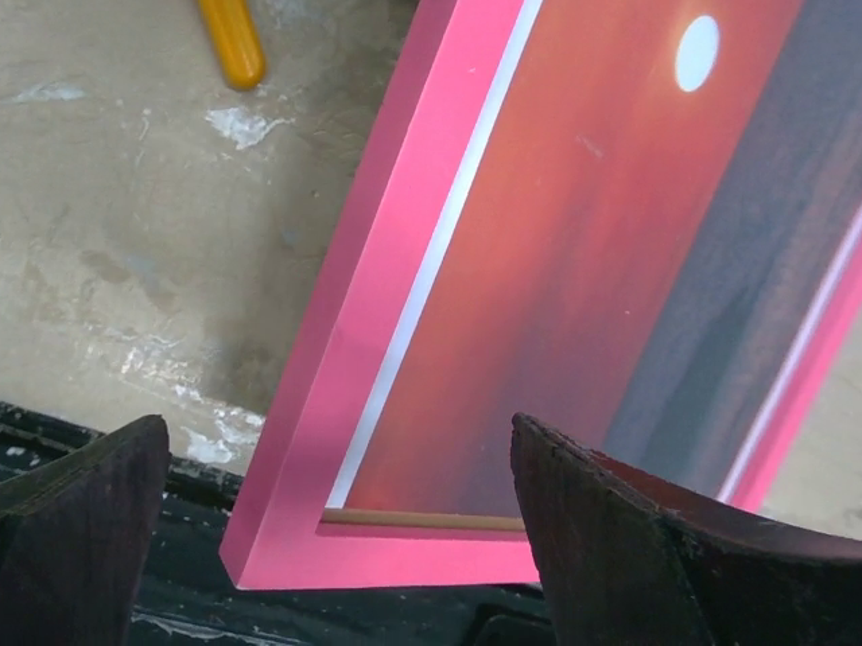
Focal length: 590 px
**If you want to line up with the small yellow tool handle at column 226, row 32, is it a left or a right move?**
Left.

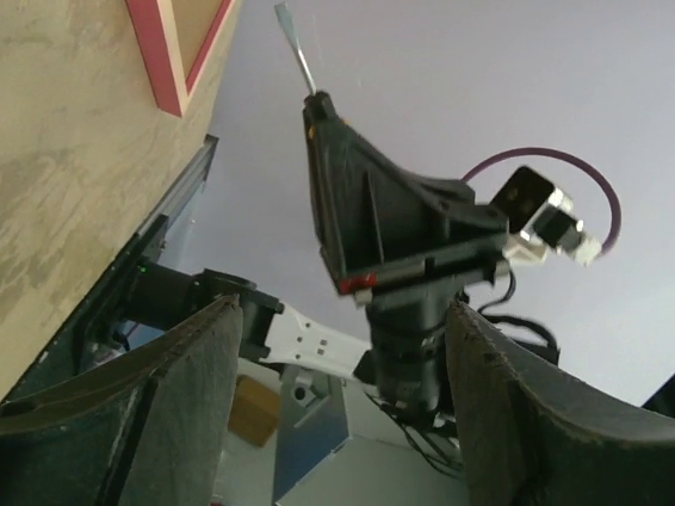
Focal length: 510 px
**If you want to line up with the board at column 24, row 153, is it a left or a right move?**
Left.

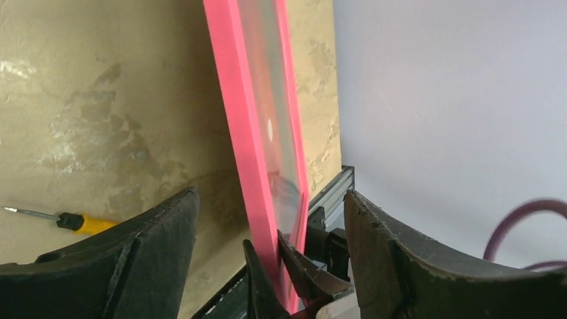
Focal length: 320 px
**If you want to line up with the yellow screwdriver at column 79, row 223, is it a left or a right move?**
Left.

